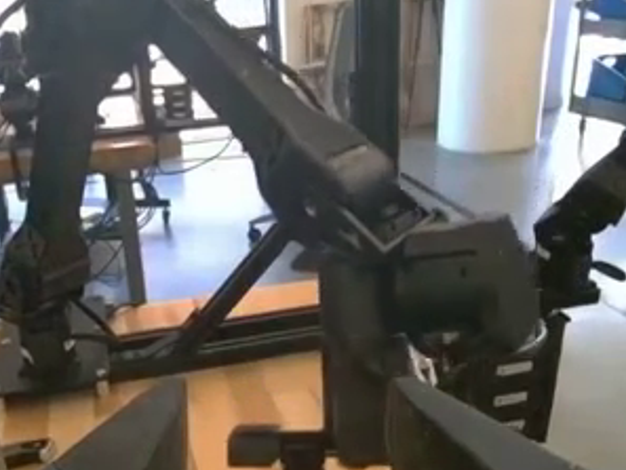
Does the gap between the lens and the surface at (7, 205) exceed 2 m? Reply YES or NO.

YES.

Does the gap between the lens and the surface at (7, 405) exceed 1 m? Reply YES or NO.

NO.

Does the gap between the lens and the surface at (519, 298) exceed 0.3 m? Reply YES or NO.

YES.

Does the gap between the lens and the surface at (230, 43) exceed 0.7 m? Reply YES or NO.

NO.

